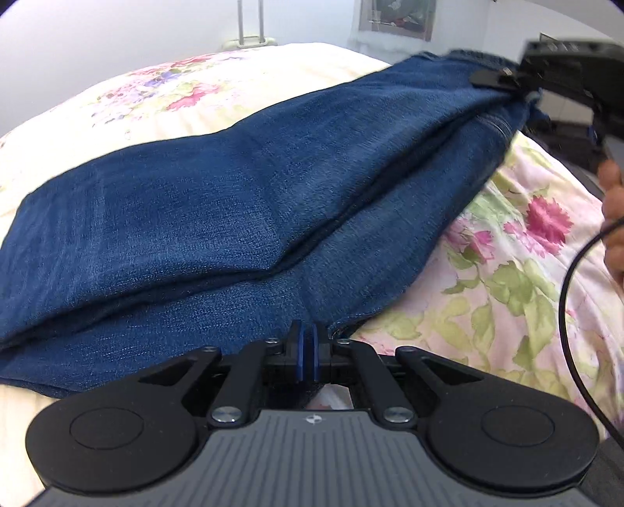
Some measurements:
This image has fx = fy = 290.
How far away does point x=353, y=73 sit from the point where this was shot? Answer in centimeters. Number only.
48.7
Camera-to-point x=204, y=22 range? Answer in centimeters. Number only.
131.1
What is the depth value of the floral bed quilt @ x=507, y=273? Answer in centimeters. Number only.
17.5
